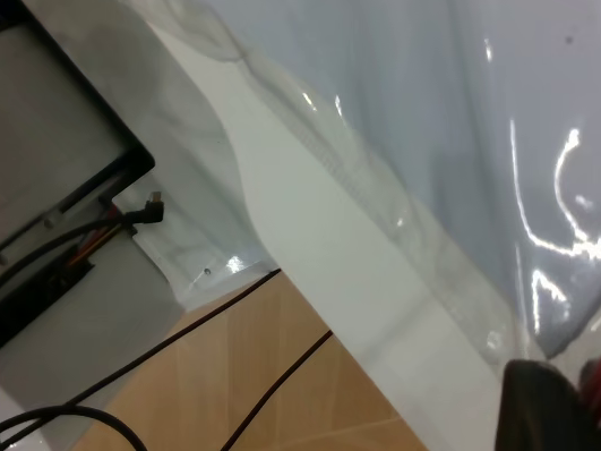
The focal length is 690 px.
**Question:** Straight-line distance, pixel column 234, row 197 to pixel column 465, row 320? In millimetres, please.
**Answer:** 203

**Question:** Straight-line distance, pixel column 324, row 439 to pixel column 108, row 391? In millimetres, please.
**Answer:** 748

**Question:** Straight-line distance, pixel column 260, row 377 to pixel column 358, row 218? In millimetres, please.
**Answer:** 938

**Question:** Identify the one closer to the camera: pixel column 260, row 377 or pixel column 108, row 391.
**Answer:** pixel column 108, row 391

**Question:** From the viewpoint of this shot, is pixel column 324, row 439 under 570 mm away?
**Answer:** No.

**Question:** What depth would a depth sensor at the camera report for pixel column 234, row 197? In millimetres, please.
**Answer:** 416

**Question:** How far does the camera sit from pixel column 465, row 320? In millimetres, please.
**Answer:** 246

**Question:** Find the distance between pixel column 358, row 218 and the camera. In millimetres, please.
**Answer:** 249

